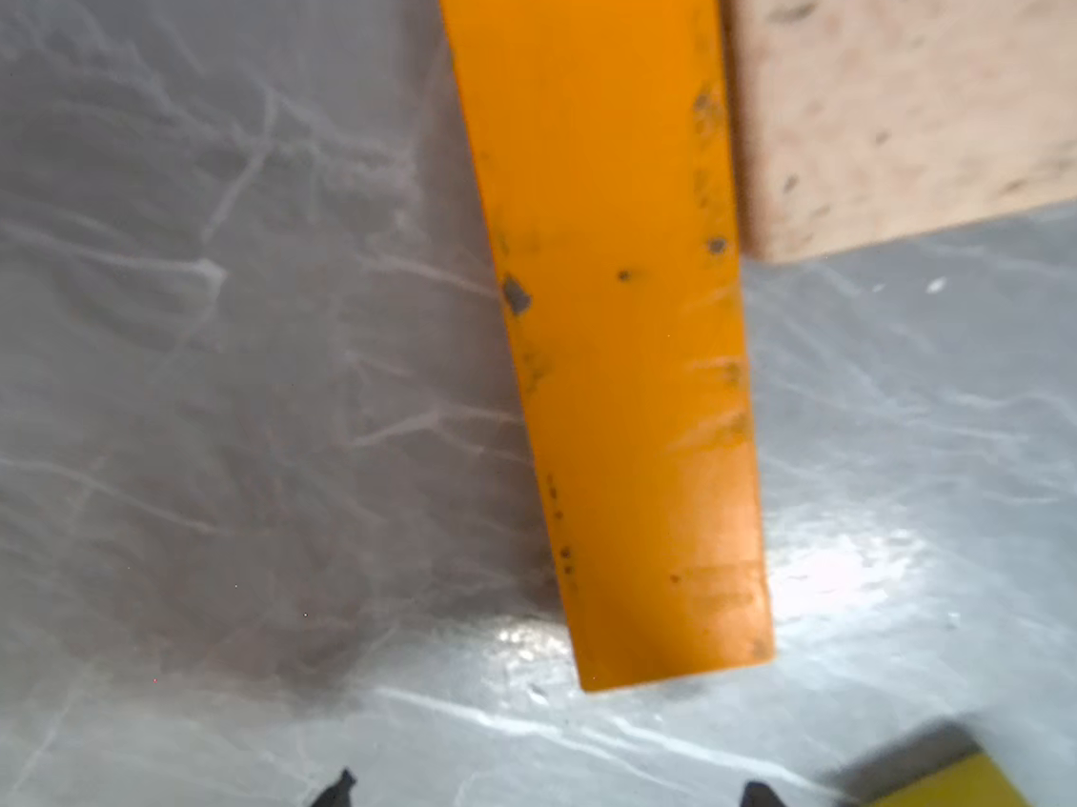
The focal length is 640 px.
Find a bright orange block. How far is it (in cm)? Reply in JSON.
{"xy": [580, 9], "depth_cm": 6.6}
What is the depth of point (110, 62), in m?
0.079
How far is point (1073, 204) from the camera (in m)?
0.086
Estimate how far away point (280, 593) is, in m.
0.102
